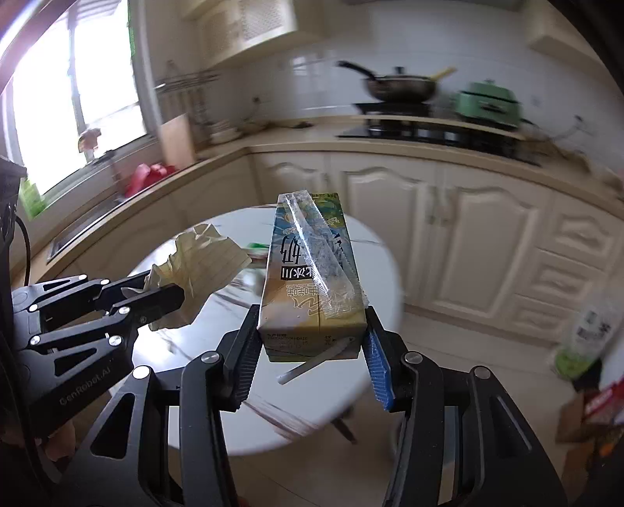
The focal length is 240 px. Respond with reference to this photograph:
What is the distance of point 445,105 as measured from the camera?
0.865 metres

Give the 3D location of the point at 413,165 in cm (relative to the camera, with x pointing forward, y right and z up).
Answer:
(65.8, 31.7, 26.2)

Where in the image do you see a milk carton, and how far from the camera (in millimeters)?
[312, 273], 119 millimeters

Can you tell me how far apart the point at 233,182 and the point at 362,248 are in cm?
76.1

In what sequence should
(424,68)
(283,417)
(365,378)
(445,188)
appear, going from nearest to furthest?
1. (283,417)
2. (365,378)
3. (445,188)
4. (424,68)

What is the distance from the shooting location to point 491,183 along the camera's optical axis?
1.764ft

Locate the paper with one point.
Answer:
(203, 261)

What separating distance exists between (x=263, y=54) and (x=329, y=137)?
847 mm

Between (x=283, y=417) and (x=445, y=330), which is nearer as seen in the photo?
(x=283, y=417)

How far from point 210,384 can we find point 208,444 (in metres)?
0.023

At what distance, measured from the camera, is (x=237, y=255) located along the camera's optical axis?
0.568ft

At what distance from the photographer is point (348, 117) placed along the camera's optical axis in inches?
46.06

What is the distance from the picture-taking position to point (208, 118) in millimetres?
1226

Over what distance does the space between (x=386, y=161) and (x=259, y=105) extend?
1.149m

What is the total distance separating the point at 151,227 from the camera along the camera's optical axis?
0.706 m

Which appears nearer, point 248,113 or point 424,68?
point 424,68

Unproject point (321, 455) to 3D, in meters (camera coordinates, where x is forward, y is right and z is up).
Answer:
(0.600, 0.040, -0.692)

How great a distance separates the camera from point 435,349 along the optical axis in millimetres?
861

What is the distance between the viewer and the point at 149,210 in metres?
0.685
